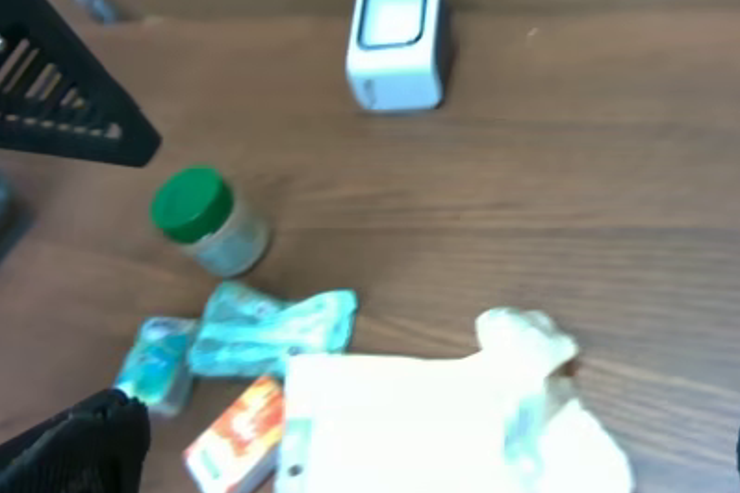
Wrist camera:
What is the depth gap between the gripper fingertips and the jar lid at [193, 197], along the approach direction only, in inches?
14.7 inches
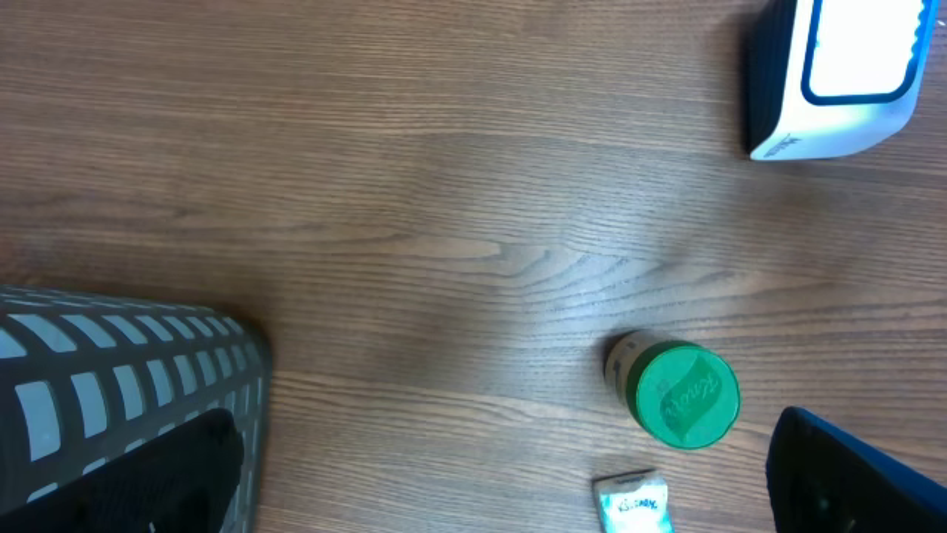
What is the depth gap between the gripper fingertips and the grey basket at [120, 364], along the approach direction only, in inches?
3.6 inches
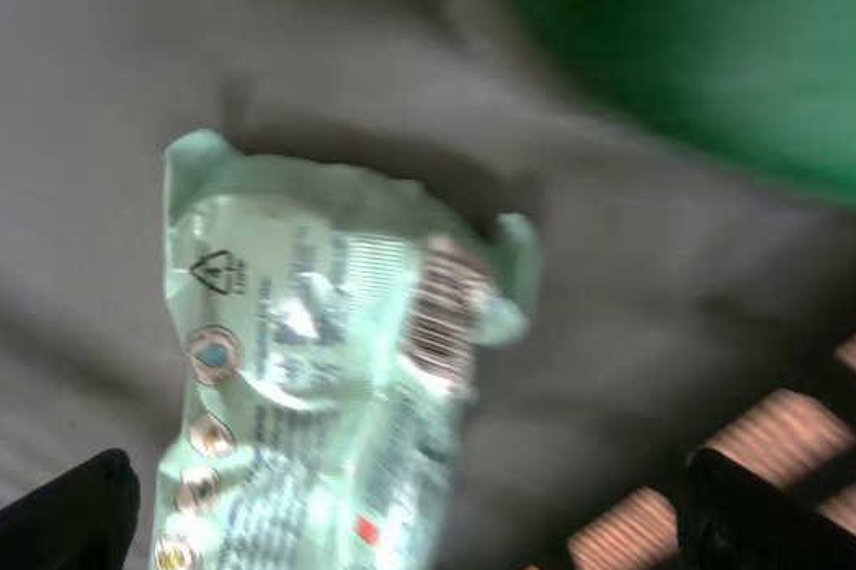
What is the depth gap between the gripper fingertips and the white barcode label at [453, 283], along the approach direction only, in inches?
0.8 inches
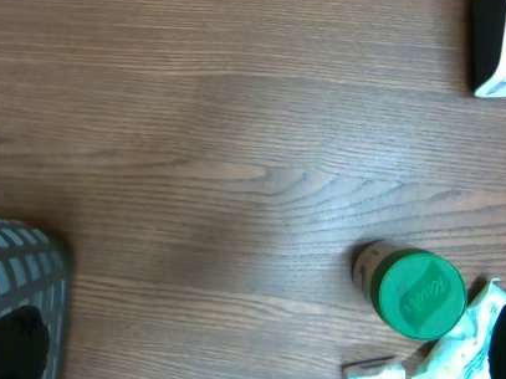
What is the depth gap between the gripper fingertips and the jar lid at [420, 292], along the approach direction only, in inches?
6.4 inches
